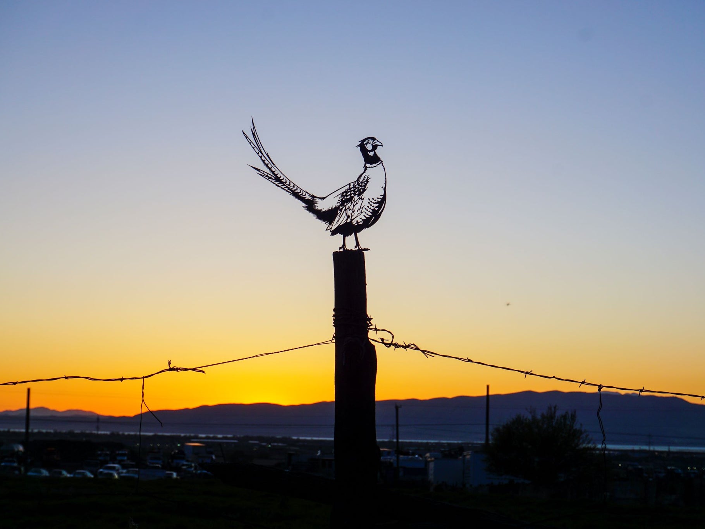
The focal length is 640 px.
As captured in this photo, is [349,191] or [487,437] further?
[487,437]

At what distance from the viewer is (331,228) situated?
6169 mm

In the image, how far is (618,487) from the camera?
36750 millimetres

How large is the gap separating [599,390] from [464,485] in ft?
112

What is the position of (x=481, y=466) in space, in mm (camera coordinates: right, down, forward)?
(7792, 12199, 38422)

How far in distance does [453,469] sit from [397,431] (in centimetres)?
520

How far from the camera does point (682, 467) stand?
6616cm

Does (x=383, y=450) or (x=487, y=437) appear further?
(x=383, y=450)

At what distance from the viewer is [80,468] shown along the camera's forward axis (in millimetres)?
51639

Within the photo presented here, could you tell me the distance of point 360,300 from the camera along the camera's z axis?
15.2 ft

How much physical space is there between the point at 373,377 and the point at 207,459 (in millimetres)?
54755

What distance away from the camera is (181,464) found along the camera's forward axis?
51337 mm

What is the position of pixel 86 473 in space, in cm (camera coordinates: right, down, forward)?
(-1657, 1301, 3976)

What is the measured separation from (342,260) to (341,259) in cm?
1

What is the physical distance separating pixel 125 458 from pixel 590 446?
46.8 metres

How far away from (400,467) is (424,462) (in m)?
2.69

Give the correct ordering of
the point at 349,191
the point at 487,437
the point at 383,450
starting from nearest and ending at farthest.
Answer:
1. the point at 349,191
2. the point at 487,437
3. the point at 383,450

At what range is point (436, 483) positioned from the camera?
3981 centimetres

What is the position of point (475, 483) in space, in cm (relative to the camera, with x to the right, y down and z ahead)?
(732, 1301, 3771)

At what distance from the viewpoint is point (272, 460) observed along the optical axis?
2456 inches

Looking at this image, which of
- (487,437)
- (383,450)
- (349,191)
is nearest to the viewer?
(349,191)

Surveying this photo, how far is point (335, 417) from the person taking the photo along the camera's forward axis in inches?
177
